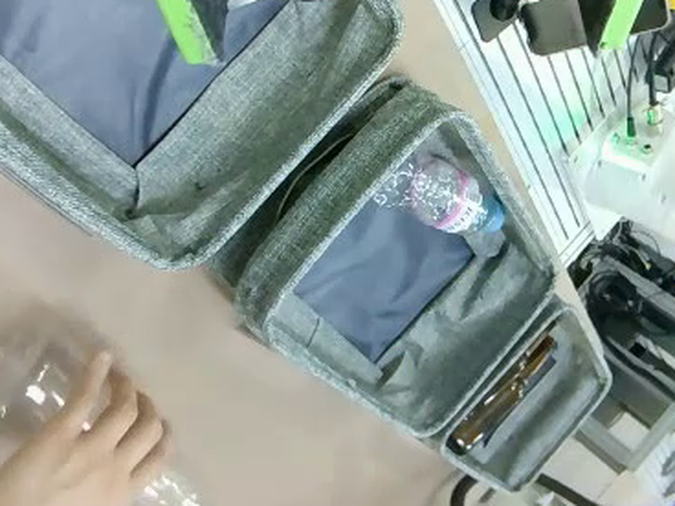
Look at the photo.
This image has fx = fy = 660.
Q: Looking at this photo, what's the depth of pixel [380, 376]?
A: Approx. 678 mm
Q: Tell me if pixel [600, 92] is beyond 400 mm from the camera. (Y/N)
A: Y
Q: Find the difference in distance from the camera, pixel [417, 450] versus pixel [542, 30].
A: Approx. 160 mm
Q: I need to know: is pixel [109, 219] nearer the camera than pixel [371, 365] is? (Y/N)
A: Y
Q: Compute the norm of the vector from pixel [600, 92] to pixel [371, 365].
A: Approx. 558 mm
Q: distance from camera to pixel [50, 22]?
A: Approx. 357 mm
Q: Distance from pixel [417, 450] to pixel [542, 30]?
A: Approx. 544 mm
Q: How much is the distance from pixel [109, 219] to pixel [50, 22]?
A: Approx. 123 mm
